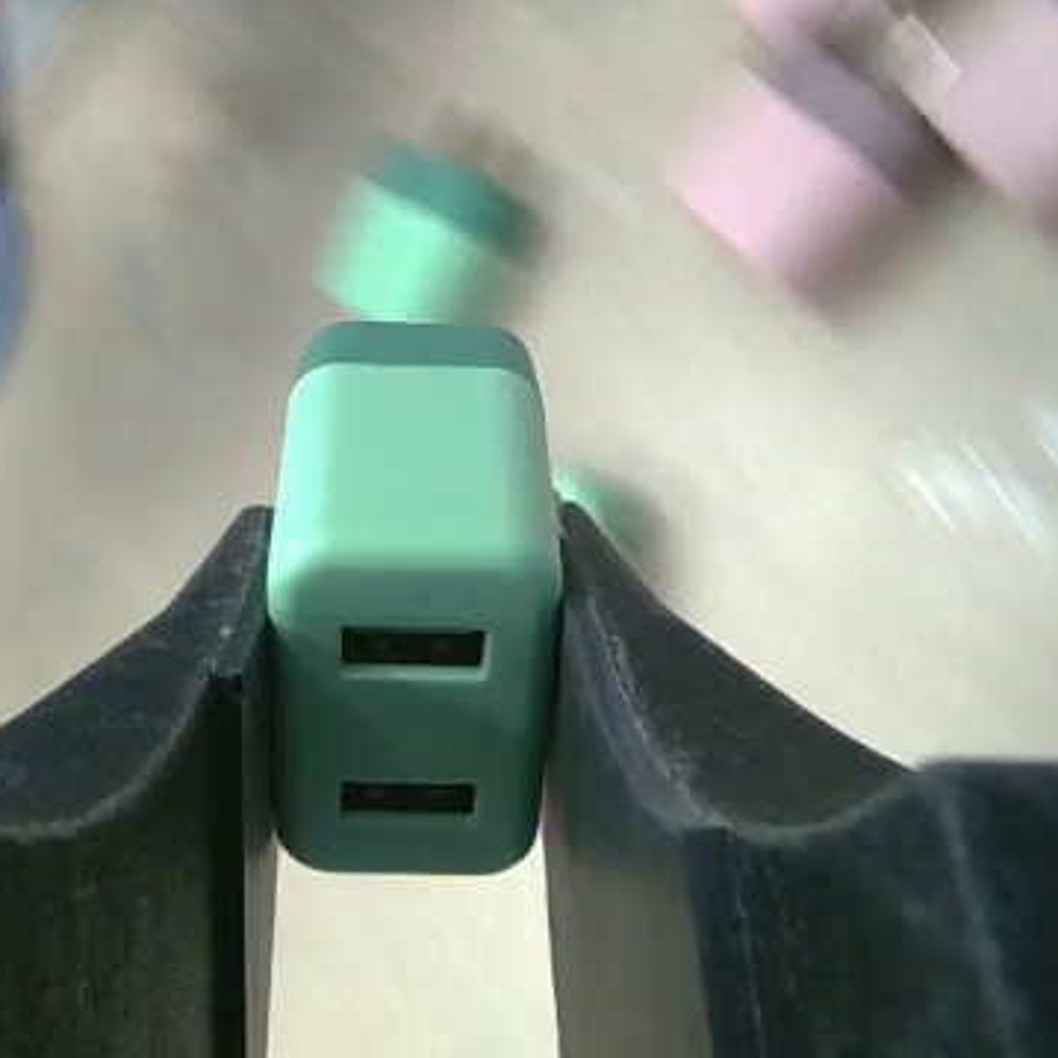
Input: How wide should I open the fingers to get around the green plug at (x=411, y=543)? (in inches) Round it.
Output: approx. 1 inch
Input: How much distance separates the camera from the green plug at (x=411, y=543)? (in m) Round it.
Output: approx. 0.11 metres
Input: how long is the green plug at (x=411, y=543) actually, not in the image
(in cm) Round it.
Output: approx. 6 centimetres
